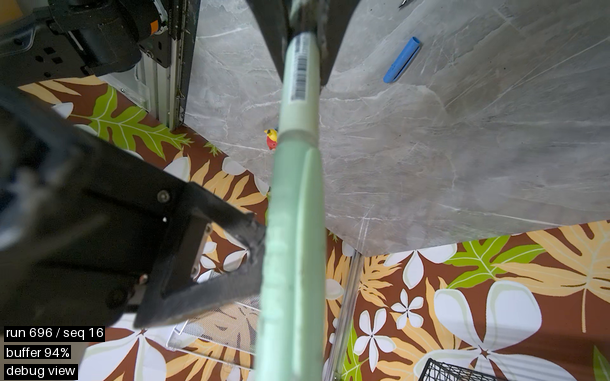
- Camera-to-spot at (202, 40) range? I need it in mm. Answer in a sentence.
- I'd estimate 379 millimeters.
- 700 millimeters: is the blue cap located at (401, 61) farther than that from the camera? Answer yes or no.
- No.
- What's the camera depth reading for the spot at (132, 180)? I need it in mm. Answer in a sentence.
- The spot at (132, 180) sits about 98 millimeters away.
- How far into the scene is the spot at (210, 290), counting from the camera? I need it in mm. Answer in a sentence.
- The camera is 82 millimeters from the spot at (210, 290).
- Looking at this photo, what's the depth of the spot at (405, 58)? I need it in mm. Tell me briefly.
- Maybe 283 millimeters.
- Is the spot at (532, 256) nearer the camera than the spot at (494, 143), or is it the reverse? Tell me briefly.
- Should be the spot at (494, 143).
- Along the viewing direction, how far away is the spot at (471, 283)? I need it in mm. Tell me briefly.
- Roughly 472 millimeters from the viewpoint.
